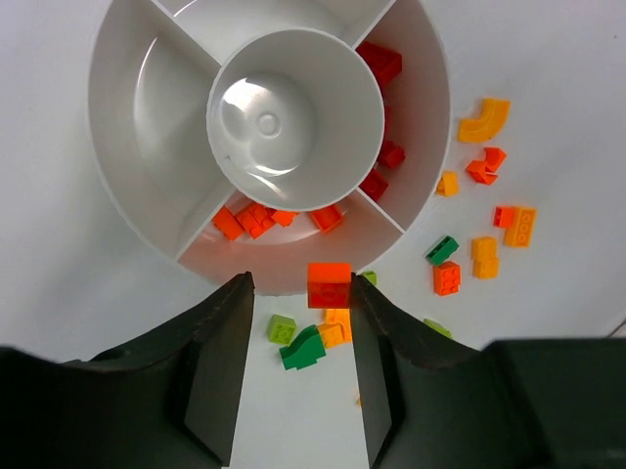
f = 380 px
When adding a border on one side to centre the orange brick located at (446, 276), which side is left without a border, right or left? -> left
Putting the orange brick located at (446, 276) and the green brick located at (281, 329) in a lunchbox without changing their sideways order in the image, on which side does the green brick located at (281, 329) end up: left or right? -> left
